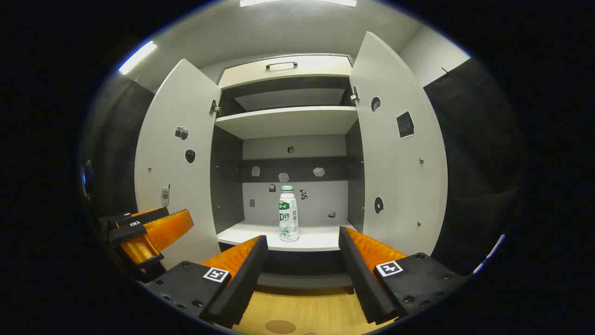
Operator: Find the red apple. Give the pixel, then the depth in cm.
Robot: not found
Operator: For my depth test, please say which of the spot at [365, 175] and the spot at [173, 209] is the farther object.
Robot: spot at [365, 175]
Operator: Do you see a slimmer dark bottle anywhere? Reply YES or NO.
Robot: NO
Operator: How far is the spot at [398, 264] from where the picture was taken? (in cm) Just the number.
Robot: 5.6
Operator: Of the bottle near [288, 214] and the spot at [261, 155], which has the smaller depth?
Robot: bottle near [288, 214]
